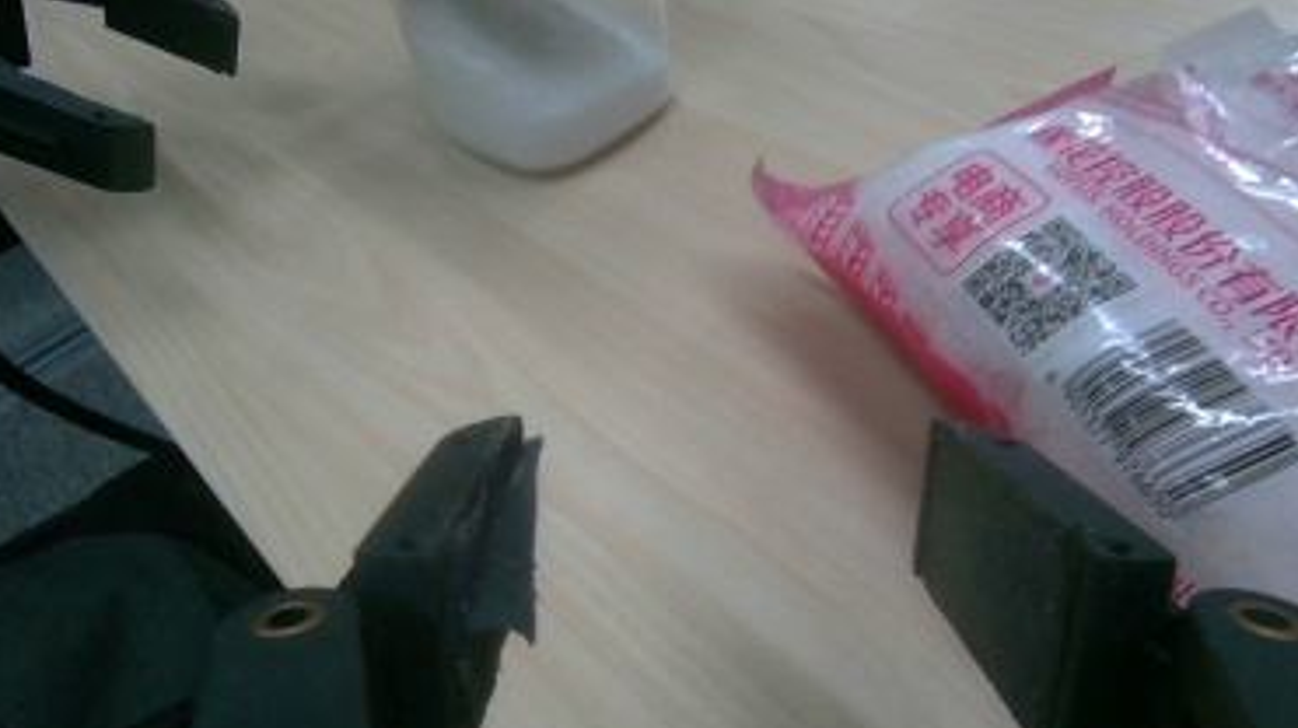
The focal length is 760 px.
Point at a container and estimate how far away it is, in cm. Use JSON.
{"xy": [547, 75], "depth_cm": 22.8}
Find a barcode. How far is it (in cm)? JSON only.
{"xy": [1180, 414], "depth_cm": 11.6}
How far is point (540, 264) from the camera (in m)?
0.221
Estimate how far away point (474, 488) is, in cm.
8.0
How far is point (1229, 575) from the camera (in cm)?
10.9
